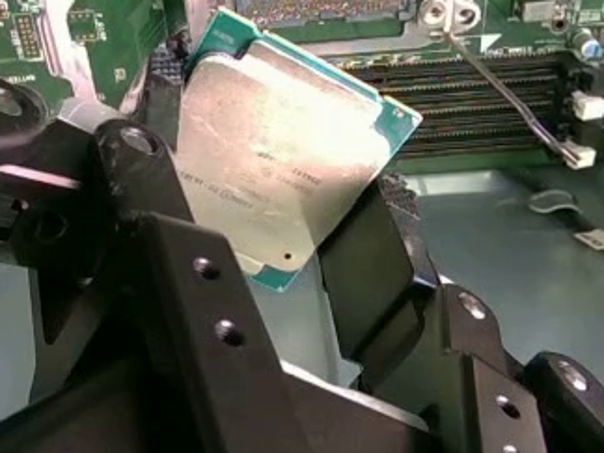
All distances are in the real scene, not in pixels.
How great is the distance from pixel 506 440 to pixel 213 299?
3.9 centimetres

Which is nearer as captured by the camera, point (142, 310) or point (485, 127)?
point (142, 310)

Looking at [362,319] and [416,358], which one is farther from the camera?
[362,319]

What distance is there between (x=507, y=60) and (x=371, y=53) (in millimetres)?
47

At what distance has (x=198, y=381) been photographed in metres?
0.07

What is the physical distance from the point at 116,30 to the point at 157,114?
0.394ft

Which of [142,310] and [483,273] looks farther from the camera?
[483,273]

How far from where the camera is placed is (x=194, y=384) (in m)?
0.07

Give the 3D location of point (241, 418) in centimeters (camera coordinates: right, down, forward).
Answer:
(-0.6, 1.8, 7.1)

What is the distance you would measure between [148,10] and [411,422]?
0.605 ft

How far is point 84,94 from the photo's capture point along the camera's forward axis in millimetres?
202

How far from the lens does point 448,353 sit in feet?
0.36

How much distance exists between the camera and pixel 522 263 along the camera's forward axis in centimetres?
25.8

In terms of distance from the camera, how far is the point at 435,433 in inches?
3.88

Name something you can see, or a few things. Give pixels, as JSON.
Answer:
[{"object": "thin wire locking lever", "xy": [532, 120]}]

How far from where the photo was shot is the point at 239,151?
143 mm

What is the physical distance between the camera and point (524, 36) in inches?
10.15

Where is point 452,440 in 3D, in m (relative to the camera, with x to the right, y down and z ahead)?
(0.018, 0.026, 0.094)
